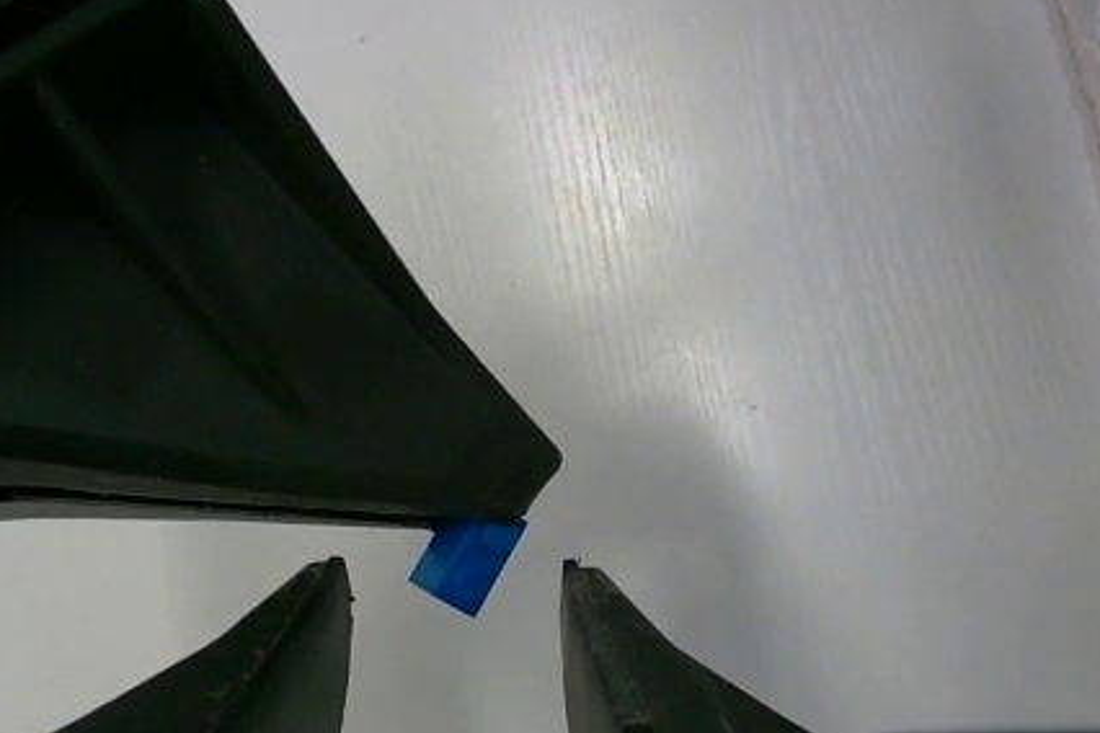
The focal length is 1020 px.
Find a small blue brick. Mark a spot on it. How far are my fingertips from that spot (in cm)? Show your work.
Where the fingertips would meet: at (452, 591), depth ≈ 14.9 cm
Small blue brick: at (468, 553), depth ≈ 14.1 cm
Ahead = object depth - fingertip depth = 14.1 - 14.9 = -0.8 cm
Right of the fingertips ≈ 0.3 cm
Down from the fingertips ≈ -0.6 cm
Straight-line distance = √(ahead² + right² + down²) = √((-0.8)² + 0.3² + (-0.6)²) = 1.0 cm
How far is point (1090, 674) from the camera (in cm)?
31.0
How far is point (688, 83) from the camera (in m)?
0.36
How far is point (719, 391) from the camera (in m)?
0.35
